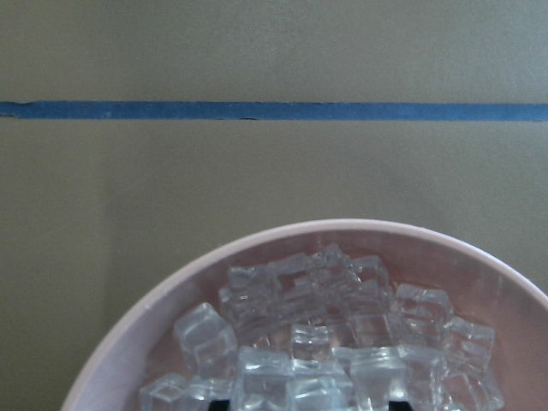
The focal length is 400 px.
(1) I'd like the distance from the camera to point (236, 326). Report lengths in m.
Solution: 0.183 m
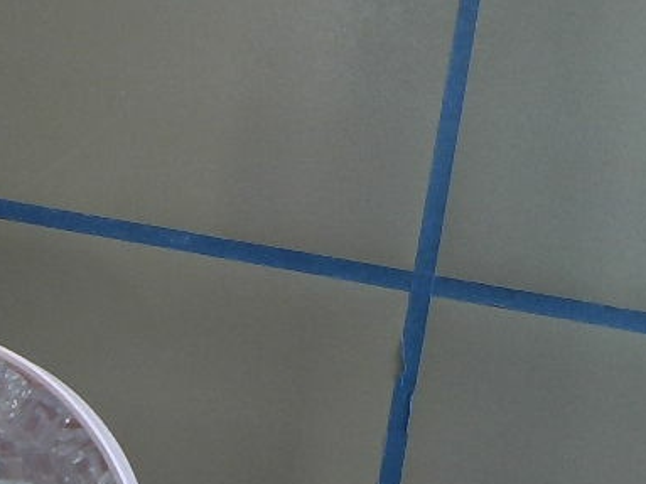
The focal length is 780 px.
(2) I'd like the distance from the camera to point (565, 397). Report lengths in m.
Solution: 0.373 m
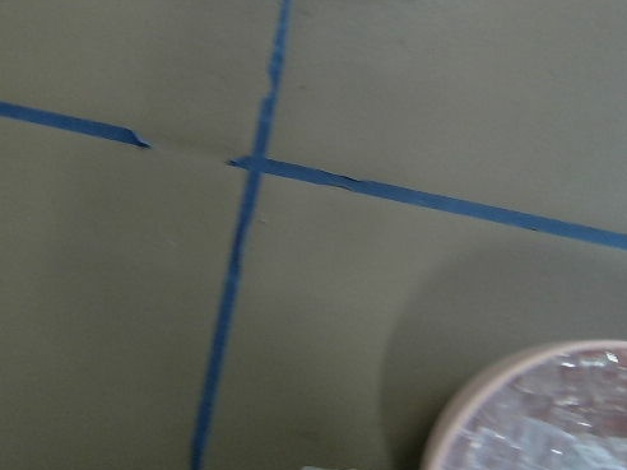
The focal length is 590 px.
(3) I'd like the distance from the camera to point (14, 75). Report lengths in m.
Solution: 0.391 m
